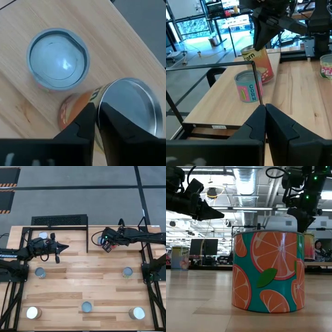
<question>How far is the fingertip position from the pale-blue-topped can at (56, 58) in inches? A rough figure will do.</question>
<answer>3</answer>
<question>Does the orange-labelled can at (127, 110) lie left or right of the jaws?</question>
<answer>right</answer>
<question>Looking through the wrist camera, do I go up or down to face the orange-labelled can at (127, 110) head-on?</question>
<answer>down</answer>
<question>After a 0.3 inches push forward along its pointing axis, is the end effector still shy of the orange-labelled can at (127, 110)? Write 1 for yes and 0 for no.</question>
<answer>1</answer>
